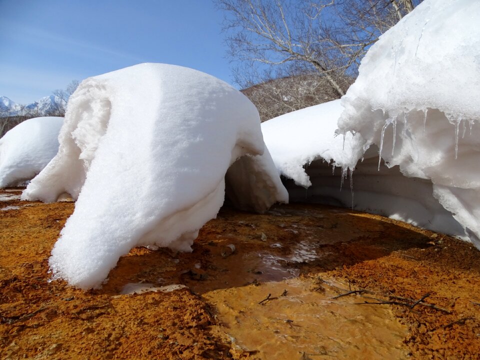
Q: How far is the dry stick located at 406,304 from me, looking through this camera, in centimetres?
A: 165.4 centimetres
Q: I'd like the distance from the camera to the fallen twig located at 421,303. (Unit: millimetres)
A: 1652 millimetres
